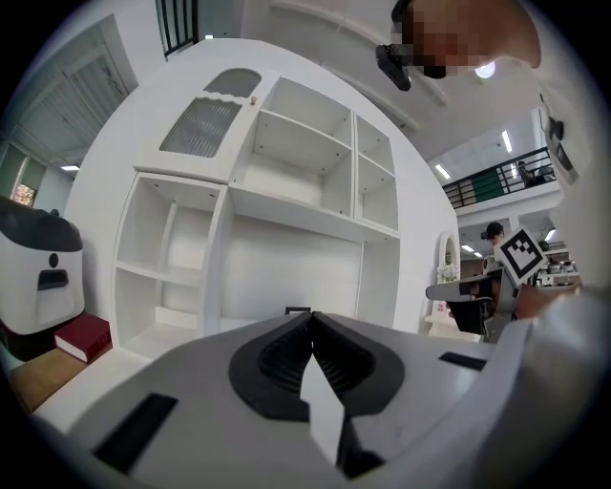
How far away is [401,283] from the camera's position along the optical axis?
0.89 metres

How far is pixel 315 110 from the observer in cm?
60.8

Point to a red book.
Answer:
(84, 337)

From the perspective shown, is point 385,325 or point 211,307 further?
point 385,325

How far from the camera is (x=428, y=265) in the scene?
1070mm

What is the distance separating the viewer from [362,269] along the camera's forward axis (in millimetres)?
778

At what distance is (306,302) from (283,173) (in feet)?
2.11

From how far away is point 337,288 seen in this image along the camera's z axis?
29.08 inches

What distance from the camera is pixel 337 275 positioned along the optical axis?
0.75m

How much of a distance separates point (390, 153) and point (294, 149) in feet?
1.79

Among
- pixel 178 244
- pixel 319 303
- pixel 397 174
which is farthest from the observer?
pixel 397 174

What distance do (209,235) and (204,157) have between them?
0.694 feet

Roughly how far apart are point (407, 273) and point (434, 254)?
0.57 metres

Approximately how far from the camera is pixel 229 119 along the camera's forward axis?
1.102ft

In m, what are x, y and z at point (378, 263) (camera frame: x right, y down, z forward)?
(0.359, 0.106, 0.682)

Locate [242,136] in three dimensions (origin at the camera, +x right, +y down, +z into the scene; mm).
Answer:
(-188, -309, 342)

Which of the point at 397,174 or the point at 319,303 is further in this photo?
the point at 397,174

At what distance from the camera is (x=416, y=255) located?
1.00 metres
